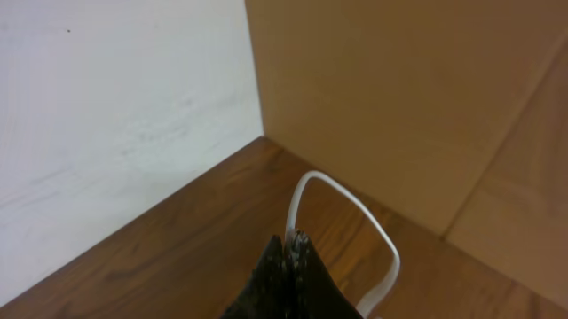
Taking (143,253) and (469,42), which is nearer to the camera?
(469,42)

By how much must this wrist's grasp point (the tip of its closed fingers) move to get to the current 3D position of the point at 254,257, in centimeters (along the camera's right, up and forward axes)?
(-4.3, -12.2, 36.0)

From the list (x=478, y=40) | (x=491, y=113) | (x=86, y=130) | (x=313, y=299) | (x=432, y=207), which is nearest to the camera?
(x=313, y=299)

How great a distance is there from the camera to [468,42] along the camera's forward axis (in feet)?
0.978

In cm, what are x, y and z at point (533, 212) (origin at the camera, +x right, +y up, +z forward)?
(30.5, -6.5, 34.5)

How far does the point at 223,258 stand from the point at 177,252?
76 mm

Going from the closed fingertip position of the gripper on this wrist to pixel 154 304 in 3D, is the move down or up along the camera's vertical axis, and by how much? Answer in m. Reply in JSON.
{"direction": "down", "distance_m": 0.172}

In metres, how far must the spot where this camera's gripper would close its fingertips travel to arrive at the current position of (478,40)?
0.322

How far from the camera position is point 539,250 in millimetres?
365

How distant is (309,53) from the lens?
45.4 cm

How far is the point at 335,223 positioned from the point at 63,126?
0.423m

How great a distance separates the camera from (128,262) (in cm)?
45.3

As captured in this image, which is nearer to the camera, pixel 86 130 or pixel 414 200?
pixel 86 130

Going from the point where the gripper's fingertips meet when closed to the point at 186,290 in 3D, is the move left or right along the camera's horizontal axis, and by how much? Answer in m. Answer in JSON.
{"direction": "left", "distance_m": 0.138}

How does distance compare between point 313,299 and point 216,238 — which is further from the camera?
point 216,238

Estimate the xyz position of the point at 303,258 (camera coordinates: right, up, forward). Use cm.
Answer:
(0.6, -2.8, 8.0)

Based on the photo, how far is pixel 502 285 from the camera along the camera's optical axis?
406mm

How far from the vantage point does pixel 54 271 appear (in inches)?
17.23

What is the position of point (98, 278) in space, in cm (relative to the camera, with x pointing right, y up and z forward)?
(-27.9, -18.4, 43.4)

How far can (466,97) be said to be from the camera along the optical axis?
328mm

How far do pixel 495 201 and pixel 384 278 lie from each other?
18.2cm

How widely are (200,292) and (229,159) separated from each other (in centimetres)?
29.3

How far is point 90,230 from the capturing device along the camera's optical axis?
0.452 meters

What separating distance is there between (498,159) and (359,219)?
0.228 metres

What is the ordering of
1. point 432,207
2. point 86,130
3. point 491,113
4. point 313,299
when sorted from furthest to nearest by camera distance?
point 432,207 > point 86,130 > point 491,113 > point 313,299

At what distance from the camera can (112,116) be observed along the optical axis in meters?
0.403

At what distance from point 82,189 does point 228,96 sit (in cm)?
28.1
